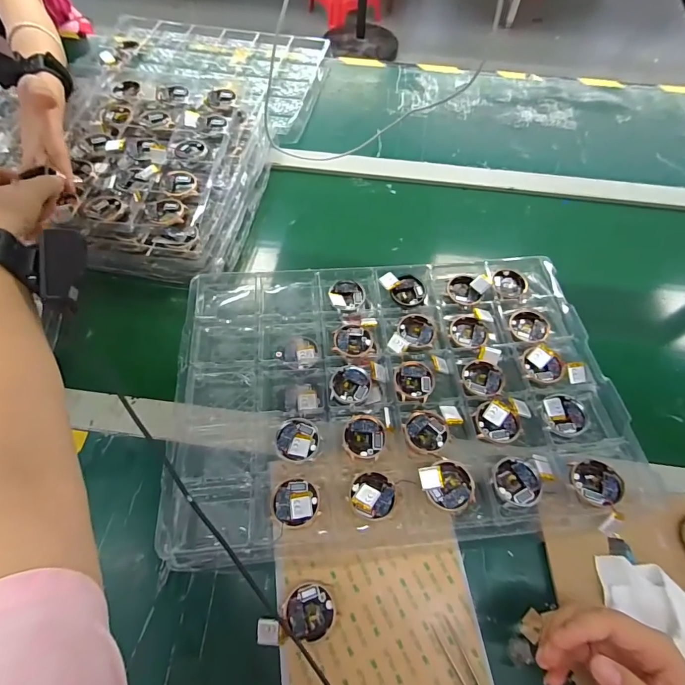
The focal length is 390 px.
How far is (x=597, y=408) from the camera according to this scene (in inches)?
15.88

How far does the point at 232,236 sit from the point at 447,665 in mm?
509

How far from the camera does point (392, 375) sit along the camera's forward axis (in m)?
0.423

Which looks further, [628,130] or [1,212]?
[628,130]

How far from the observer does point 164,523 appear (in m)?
0.340

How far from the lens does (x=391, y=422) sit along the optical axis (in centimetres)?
39.2

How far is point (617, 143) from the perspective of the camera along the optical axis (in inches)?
25.93

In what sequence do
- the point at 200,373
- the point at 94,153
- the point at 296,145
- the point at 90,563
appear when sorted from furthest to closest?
the point at 296,145 → the point at 94,153 → the point at 200,373 → the point at 90,563

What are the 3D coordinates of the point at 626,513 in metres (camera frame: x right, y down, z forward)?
(0.256, 0.154, 0.350)

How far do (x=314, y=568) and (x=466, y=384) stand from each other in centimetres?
23.4

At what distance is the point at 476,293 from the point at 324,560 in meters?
0.340

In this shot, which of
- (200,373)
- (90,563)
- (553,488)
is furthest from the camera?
(200,373)

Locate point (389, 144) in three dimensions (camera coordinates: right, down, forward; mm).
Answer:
(78, -328, 645)

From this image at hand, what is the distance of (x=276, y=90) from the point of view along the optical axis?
0.710 meters

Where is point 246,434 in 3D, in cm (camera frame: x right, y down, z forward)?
(-10.0, 9.5, 40.1)

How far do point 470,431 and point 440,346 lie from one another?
10.3cm

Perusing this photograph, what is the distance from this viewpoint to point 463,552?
36.1 centimetres

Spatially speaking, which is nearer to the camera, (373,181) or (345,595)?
(345,595)

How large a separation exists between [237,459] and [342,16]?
2679 mm

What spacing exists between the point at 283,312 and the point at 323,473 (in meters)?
0.199

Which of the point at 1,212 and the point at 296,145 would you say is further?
the point at 296,145

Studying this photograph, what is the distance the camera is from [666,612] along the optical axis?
1.067ft

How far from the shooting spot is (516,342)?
44.0 centimetres
